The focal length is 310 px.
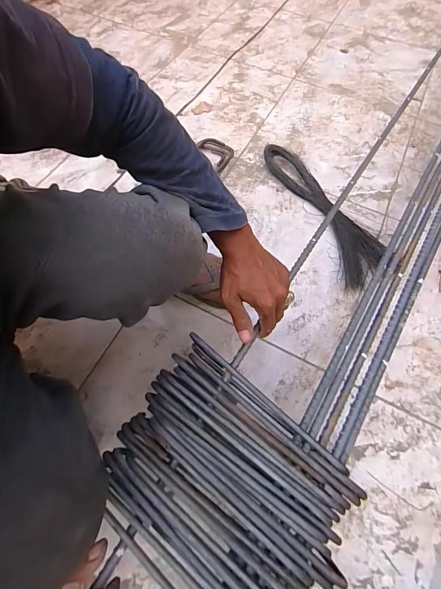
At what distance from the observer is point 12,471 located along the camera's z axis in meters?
0.258

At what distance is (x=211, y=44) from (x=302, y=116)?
1.569 ft

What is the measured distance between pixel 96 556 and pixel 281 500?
18.2cm

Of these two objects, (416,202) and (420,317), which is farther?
(420,317)

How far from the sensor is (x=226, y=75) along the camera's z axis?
923mm

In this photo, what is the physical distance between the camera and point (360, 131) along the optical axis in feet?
2.682

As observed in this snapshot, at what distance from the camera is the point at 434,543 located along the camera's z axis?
52.1 centimetres

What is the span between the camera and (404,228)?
1.562 ft

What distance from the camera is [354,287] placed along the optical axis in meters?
0.647

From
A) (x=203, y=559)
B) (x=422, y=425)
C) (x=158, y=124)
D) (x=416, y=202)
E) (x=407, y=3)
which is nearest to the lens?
(x=158, y=124)

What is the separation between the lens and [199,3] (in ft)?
3.630

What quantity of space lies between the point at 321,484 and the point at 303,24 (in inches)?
55.38

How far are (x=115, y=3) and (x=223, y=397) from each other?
154.1 centimetres

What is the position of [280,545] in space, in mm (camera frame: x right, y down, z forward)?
(63, 239, 355)

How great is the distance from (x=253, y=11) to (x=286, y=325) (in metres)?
1.254

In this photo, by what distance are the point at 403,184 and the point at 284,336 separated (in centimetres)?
51.4

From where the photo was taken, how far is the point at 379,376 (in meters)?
0.418

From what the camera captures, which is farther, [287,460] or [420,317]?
[420,317]

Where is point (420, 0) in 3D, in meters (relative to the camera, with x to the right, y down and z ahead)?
(0.843, -1.235, 1.066)

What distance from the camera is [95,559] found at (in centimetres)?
35.2

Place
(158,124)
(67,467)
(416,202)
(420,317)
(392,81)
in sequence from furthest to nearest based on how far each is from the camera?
(392,81) > (420,317) > (416,202) > (158,124) > (67,467)

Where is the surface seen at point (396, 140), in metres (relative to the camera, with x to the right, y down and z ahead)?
(0.504, -0.440, 0.796)

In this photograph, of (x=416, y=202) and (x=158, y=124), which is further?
(x=416, y=202)
